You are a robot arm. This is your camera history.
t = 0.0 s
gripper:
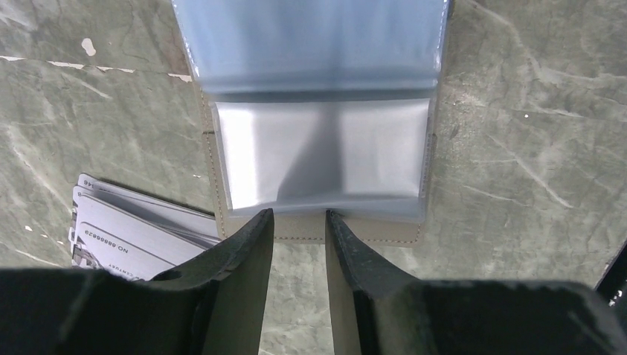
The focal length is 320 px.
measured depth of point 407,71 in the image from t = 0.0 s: 12.1 cm
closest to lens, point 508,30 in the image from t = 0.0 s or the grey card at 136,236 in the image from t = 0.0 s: Point 508,30 in the image from t = 0.0 s
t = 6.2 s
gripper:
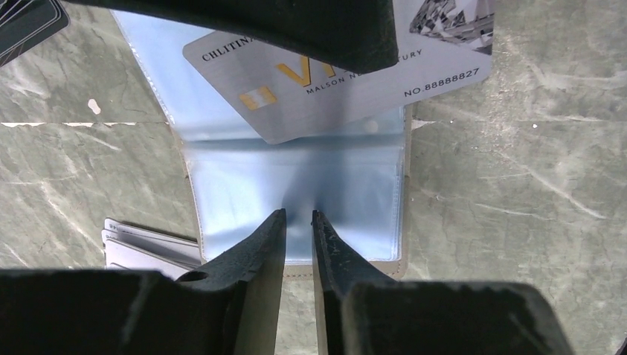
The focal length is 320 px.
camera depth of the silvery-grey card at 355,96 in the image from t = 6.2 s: 11.3 cm
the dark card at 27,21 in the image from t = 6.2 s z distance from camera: 13.5 cm
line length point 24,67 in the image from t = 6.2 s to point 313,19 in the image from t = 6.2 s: 15.4 cm
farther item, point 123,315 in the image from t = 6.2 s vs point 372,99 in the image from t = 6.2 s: Point 372,99 in the image from t = 6.2 s
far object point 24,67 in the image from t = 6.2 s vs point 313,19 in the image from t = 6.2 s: Point 24,67 in the image from t = 6.2 s
